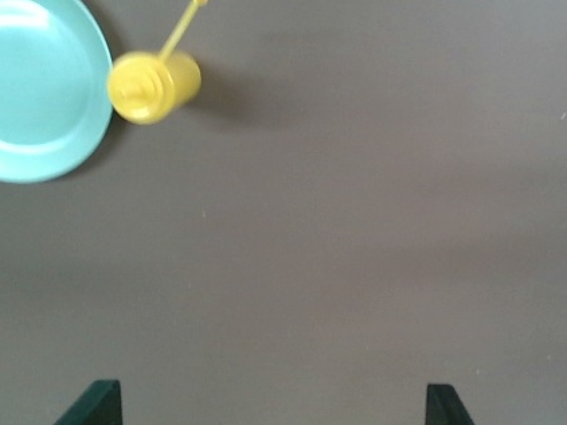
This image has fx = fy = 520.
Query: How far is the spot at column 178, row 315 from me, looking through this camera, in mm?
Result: Around 583 millimetres
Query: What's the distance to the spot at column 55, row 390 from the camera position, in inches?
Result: Around 24.3 inches
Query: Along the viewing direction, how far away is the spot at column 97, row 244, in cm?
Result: Around 56.0 centimetres
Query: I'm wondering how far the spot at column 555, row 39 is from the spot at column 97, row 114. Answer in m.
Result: Around 0.446 metres
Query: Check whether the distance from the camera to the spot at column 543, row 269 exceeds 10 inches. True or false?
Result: True
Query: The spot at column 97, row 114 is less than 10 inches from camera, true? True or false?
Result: False
